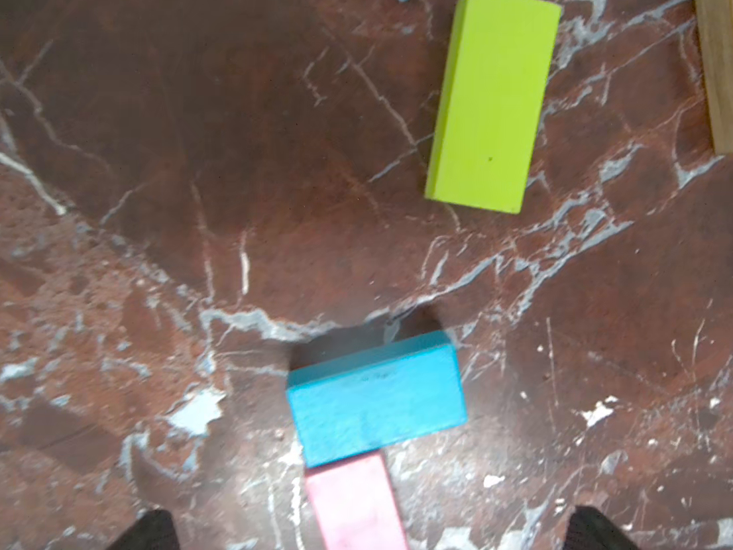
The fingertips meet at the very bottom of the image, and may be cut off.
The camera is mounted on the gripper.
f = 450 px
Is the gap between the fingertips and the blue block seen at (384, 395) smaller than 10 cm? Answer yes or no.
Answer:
yes
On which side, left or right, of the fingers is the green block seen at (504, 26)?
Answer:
right
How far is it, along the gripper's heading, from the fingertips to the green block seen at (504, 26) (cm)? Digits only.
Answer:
9.2
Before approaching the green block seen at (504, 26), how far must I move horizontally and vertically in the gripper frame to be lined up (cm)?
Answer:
right 4.1, then up 9.1
